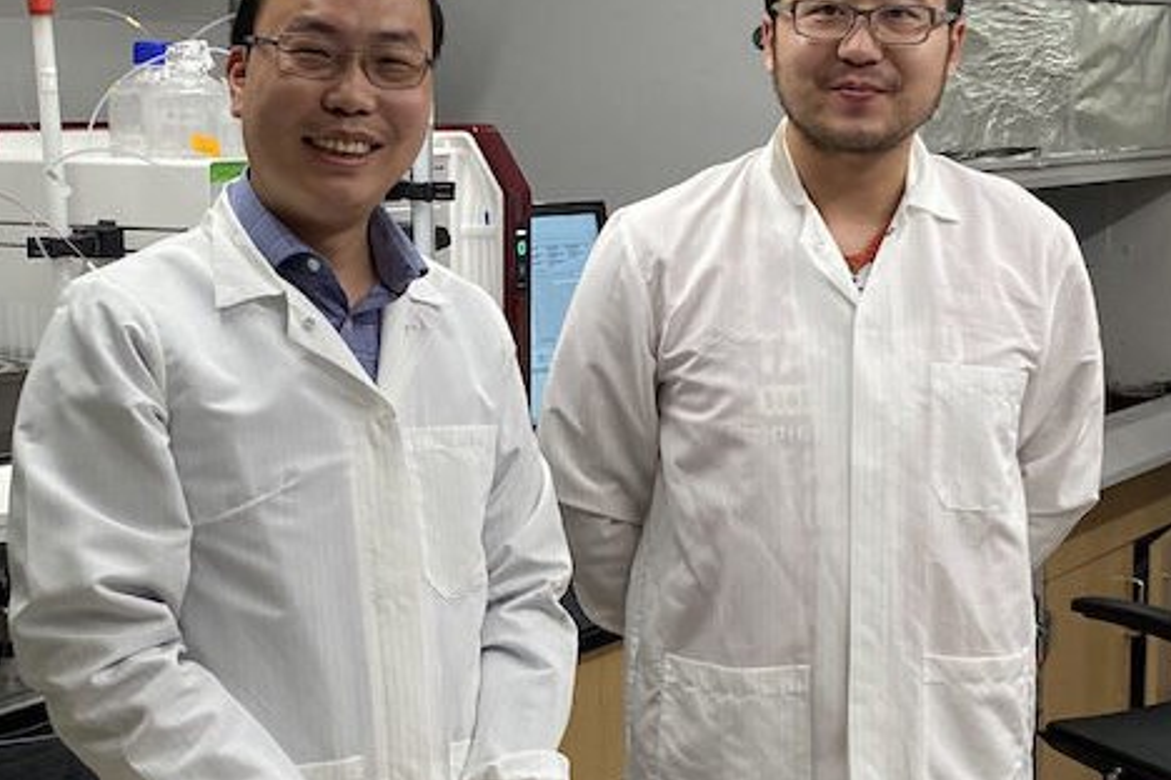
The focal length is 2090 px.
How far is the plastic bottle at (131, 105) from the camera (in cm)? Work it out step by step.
Edge pixels: (144, 41), (121, 154)
True size ≈ 13.9 cm
Size in the image = √((144 − 121)² + (154 − 41)²) = 115 px
Distance = focal length × true size ÷ size in the image = 2090 × 13.9 ÷ 115 = 252.6 cm
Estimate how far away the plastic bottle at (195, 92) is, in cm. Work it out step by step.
Edge pixels: (189, 39), (189, 157)
True size ≈ 14.0 cm
Size in the image = 157 − 39 = 118 px
Distance = focal length × true size ÷ size in the image = 2090 × 14.0 ÷ 118 = 248.0 cm
